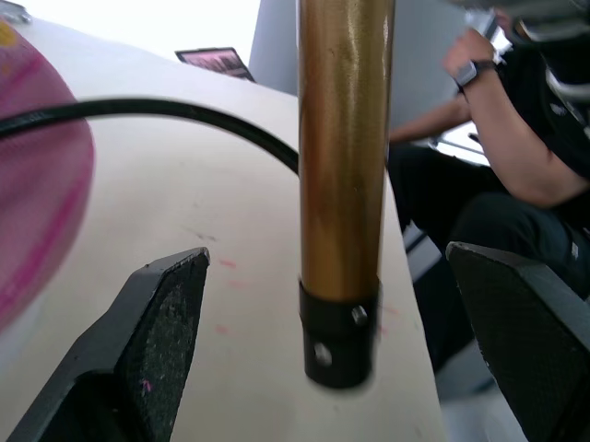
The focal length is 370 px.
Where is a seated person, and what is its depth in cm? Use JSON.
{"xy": [516, 121], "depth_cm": 69.7}
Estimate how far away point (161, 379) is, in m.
0.069
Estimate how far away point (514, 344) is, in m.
0.074
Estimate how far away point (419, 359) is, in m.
0.222
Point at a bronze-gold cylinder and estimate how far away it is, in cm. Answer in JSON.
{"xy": [341, 138], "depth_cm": 9.0}
